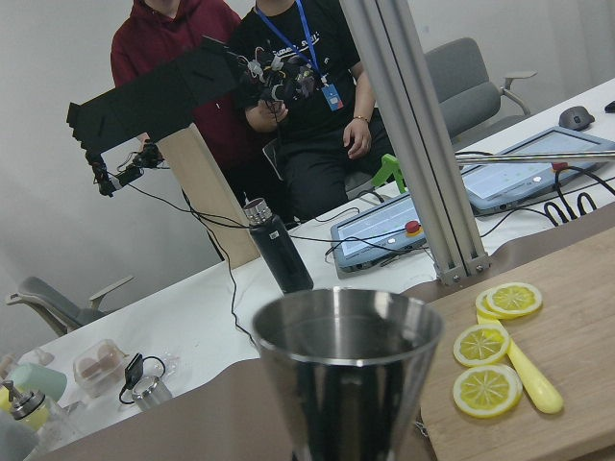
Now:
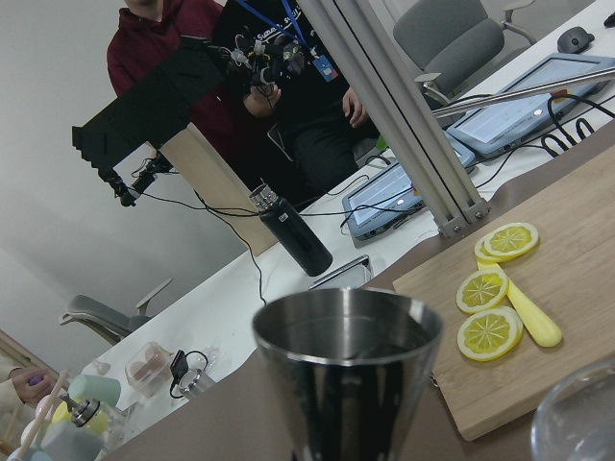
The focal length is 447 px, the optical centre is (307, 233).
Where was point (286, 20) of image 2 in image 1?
[303, 43]
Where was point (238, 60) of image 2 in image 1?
[254, 72]
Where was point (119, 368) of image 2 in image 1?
[65, 361]
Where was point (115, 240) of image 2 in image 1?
[81, 226]
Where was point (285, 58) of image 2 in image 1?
[297, 79]
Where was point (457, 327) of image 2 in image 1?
[454, 377]
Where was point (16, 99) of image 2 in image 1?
[9, 64]
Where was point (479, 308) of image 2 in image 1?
[478, 363]
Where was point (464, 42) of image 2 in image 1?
[463, 100]
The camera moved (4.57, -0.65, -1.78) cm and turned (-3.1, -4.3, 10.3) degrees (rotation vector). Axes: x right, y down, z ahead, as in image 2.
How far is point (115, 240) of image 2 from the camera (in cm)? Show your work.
Match in image 1: (81, 226)
Lens distortion: small
With the camera's turn undone = (81, 226) rotated by (3.1, 4.3, -10.3) degrees = (122, 239)
Shift in x = 122 − 115 = 7 px, too small to triangulate
Depth ≈ 255.1 cm
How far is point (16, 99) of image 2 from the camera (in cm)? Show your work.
Match in image 1: (9, 64)
Lens distortion: small
With the camera's turn undone = (9, 64) rotated by (3.1, 4.3, -10.3) degrees = (24, 97)
Shift in x = 24 − 16 = 8 px, too small to triangulate
Depth ≈ 222.6 cm
